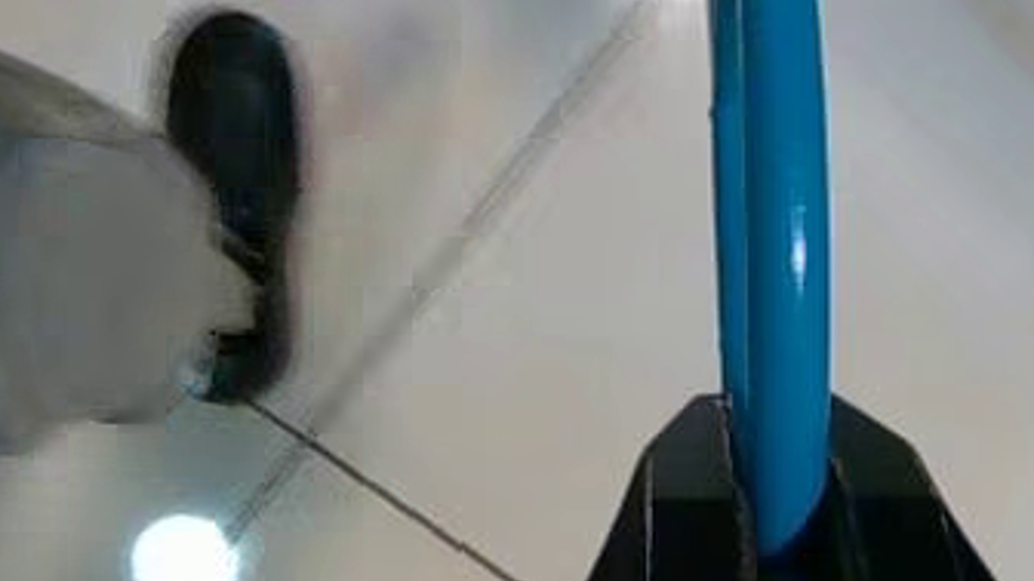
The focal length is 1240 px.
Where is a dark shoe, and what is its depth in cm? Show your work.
Pixel: (232, 87)
Opposite edges: (221, 10), (260, 393)
Apparent span = √((260 - 221)² + (393 - 10)²) = 385 px
True span ≈ 19.1 cm
Distance from the camera = focal length · true span / apparent span = 1240 · 19.1 / 385 = 61.5 cm
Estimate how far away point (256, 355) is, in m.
0.616
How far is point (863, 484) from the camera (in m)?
0.083
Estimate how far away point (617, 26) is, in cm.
65.0
